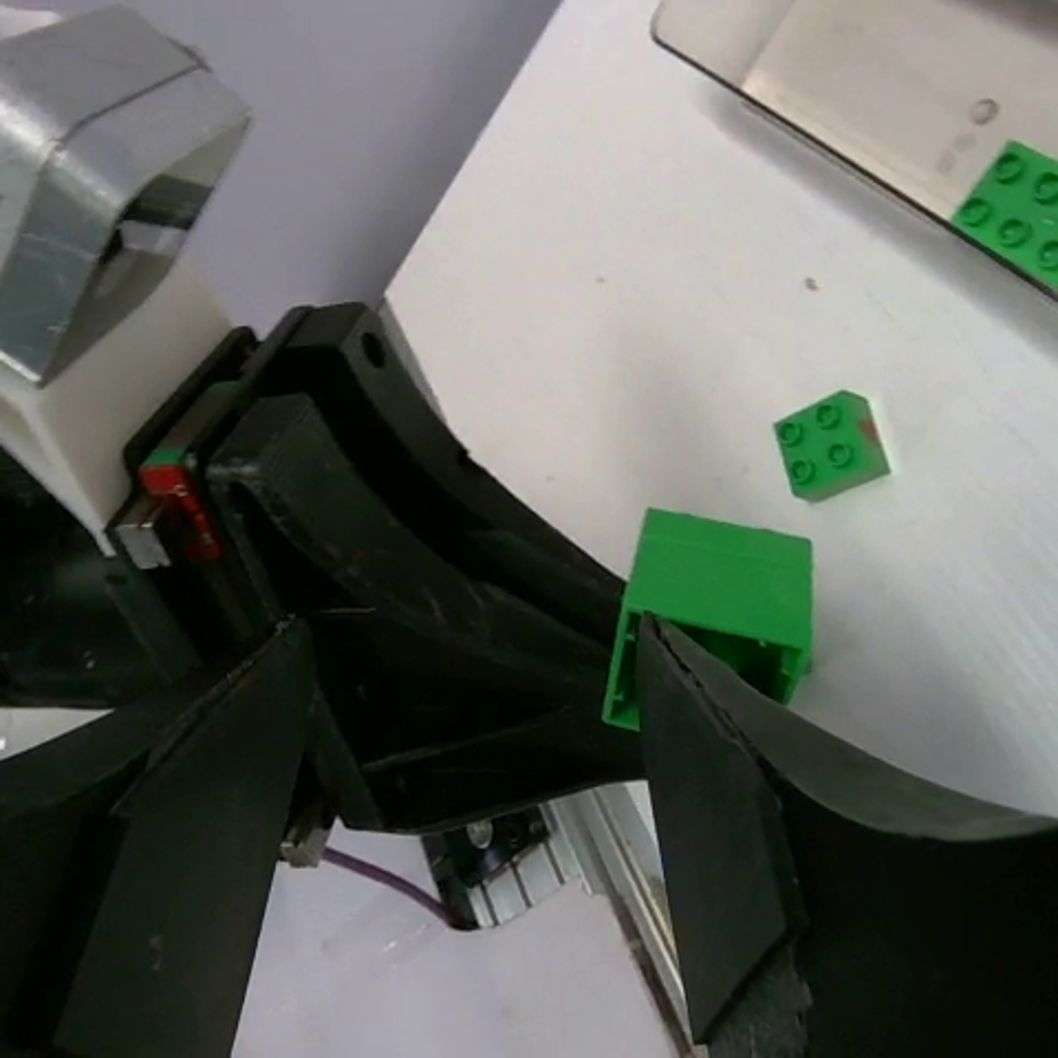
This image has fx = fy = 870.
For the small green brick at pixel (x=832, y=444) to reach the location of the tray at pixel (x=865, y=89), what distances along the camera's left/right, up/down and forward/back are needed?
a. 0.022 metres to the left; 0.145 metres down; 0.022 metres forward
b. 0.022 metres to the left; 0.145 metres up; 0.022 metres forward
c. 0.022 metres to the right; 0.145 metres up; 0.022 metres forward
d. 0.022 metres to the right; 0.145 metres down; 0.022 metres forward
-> c
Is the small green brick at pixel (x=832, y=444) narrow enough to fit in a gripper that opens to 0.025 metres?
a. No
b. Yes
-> a
